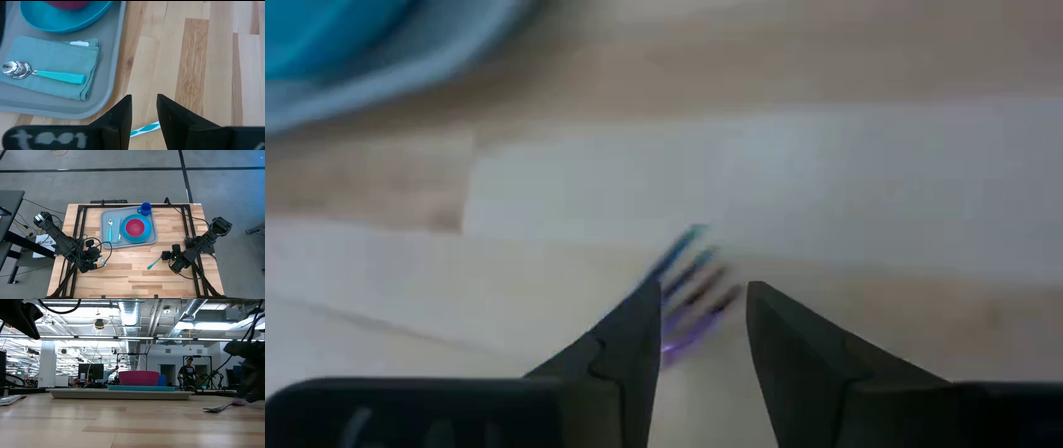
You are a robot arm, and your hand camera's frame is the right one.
Prompt: How far in the gripper's pointing direction does the tines at <692, 276> lie beyond the fingertips?
Response: About 0.024 m

Prompt: Is the tines at <692, 276> left or right of the gripper, and by how much?
Response: Left 0.002 m

